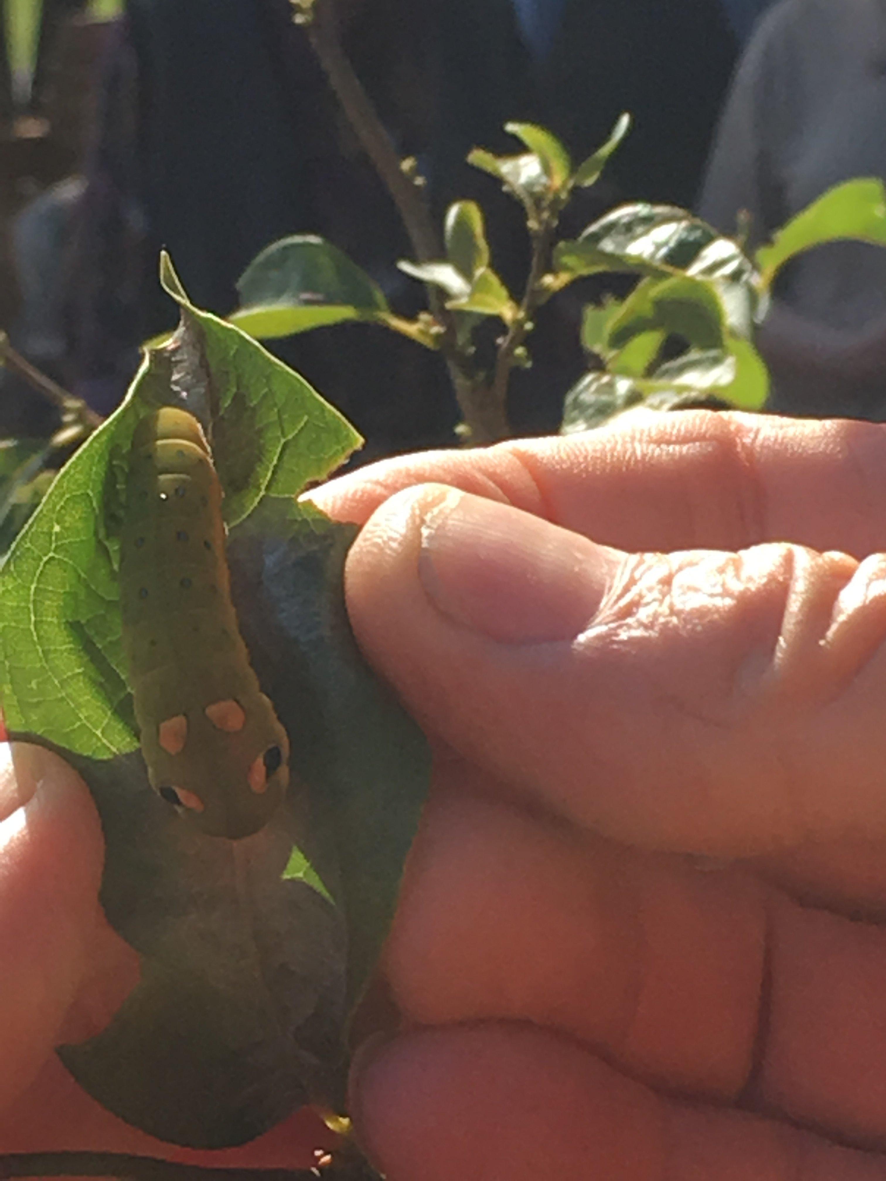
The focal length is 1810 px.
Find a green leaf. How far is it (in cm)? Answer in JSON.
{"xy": [250, 886], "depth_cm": 15.4}
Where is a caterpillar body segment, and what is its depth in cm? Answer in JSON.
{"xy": [192, 640], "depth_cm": 14.6}
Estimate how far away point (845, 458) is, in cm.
21.7
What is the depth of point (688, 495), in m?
0.215
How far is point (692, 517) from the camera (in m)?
0.214
